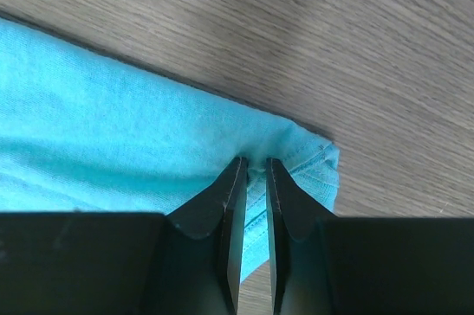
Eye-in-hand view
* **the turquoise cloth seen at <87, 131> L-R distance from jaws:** 0.067m left
